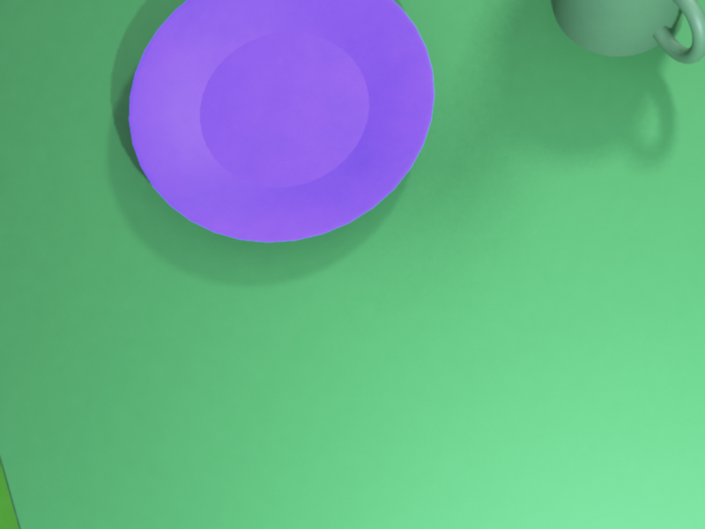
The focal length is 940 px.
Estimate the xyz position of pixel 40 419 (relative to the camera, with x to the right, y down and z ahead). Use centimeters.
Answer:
(-19.5, 9.7, 58.7)

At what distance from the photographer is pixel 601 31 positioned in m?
0.598

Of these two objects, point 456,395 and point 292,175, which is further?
point 292,175

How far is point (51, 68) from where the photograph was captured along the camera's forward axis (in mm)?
663

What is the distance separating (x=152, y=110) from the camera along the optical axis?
2.055 feet

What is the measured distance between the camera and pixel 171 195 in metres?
0.602

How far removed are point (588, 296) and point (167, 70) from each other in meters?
0.316

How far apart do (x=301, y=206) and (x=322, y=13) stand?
142 mm

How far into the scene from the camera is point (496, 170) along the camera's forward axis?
1.987 ft

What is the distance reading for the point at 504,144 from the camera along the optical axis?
611mm

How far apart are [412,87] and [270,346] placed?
19.2 cm

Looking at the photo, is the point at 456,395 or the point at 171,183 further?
the point at 171,183

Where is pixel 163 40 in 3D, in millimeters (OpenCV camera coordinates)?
(-129, -152, 638)

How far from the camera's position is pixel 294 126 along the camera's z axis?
625 mm

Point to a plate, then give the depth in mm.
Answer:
(280, 112), 630 mm

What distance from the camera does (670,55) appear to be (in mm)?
594

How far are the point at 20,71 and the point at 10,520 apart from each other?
2.915 feet
